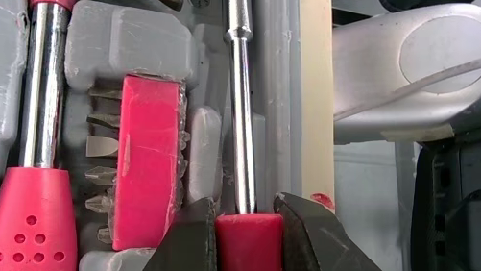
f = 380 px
> Distance, the tool case @ (121, 34) to the long metal shaft @ (44, 88)? Give it in millimeters.
26 mm or so.
> Need depth of the tool case from the camera. Give it in millimeters.
About 105 mm from the camera.
> how long the long metal shaft @ (44, 88) in real life
Give it in millimeters.
Around 45 mm, longest side.
